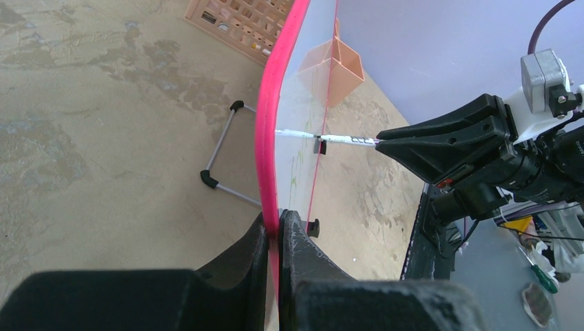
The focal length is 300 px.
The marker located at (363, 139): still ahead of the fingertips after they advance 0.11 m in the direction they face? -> yes
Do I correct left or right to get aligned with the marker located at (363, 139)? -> right
